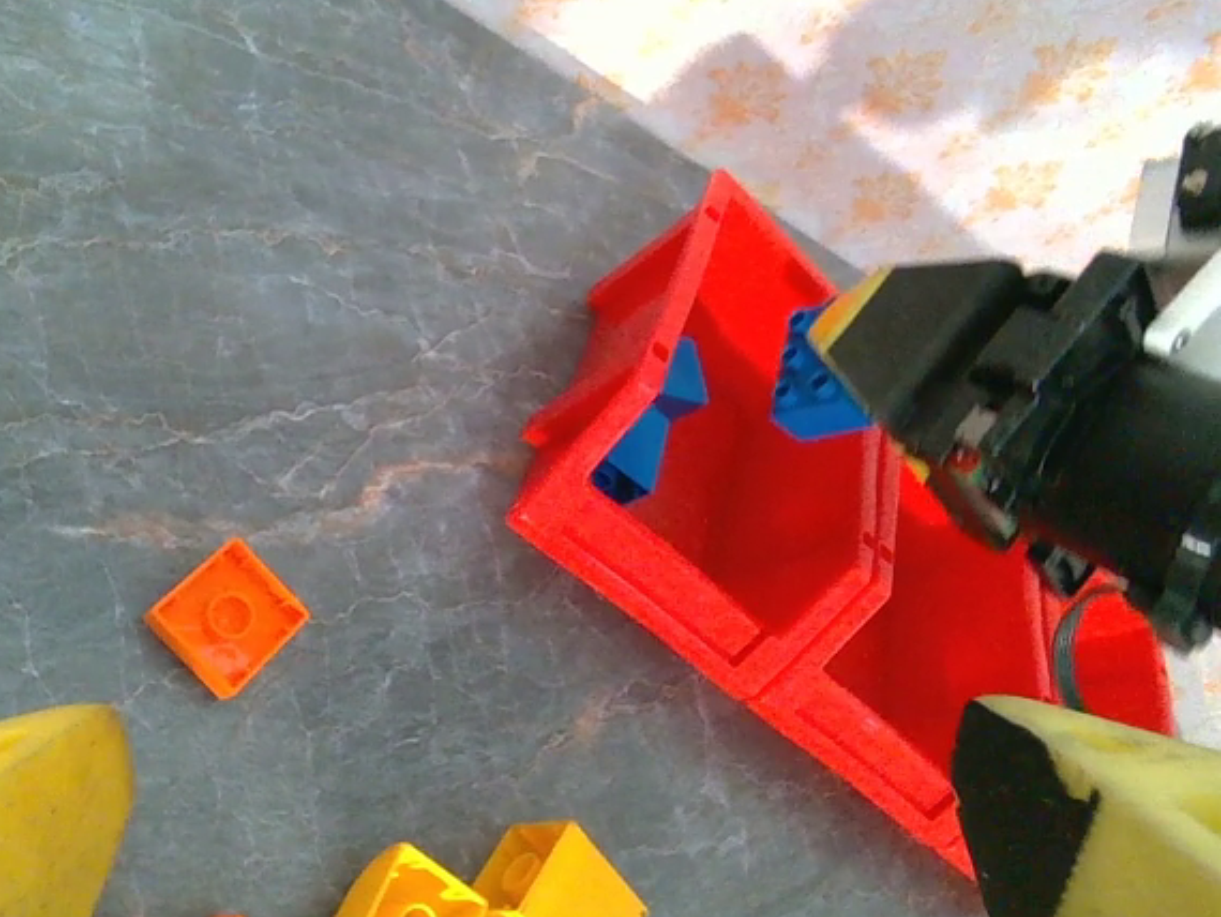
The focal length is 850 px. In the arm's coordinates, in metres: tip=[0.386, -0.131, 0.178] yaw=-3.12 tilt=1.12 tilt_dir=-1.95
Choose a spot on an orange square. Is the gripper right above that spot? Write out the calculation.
Orange square: at (232, 613)
Going straight down, the gripper lands at: (127, 838)
Error right in the image: about 0.012 m
Error up in the image: about 0.058 m
Image right, in the arm's axes = (cos(yaw), sin(yaw)) = (cos(-3.12), sin(-3.12)) = (-1.000, -0.022)
Image up, in the arm's axes = (-sin(yaw), cos(yaw)) = (0.022, -1.000)
Move = error right * image right + error up * image up = 0.012 * (-1.000, -0.022) + 0.058 * (0.022, -1.000) = (-0.011, -0.058) m
Goal = tip + move = (0.386, -0.131) + (-0.011, -0.058) = (0.375, -0.189) m
Length of the move = sqrt((-0.011)^2 + (-0.058)^2) = 0.059 m
Lined up (within 0.02 m)? 0.059 >= 0.02, so no
